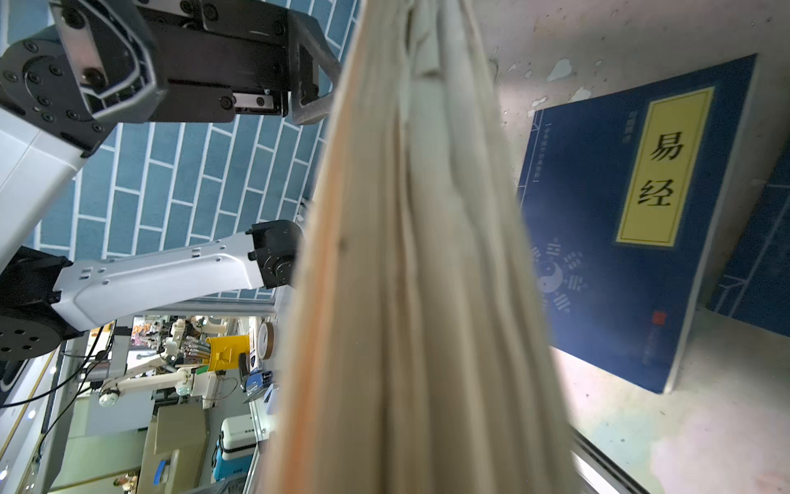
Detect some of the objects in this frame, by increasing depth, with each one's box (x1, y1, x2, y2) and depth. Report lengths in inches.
yellow box: [616, 87, 714, 247], 7.0 in
blue book: [518, 55, 757, 393], 7.7 in
yellow box: [207, 335, 250, 371], 30.2 in

